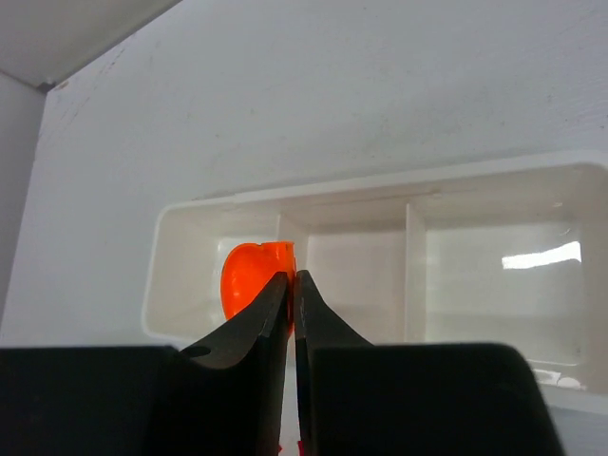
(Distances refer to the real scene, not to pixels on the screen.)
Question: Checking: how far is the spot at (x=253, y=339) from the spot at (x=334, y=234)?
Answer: About 18.8 cm.

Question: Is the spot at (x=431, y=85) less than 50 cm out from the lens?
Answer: Yes.

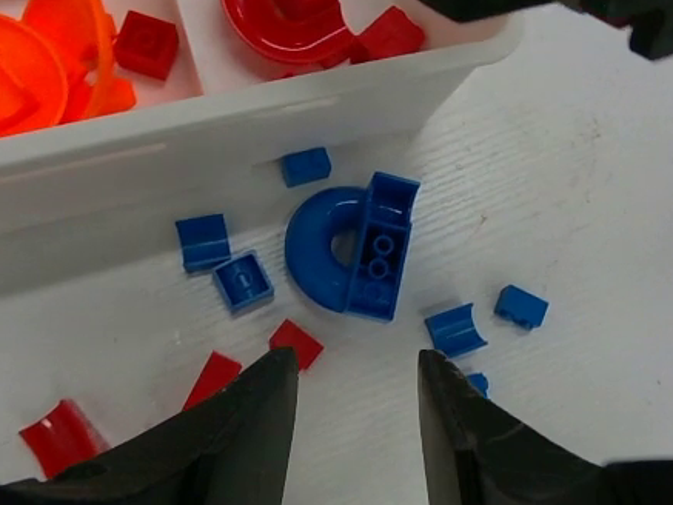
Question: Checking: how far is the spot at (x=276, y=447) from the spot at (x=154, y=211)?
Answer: About 11.4 cm.

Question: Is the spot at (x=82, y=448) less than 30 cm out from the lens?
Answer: Yes.

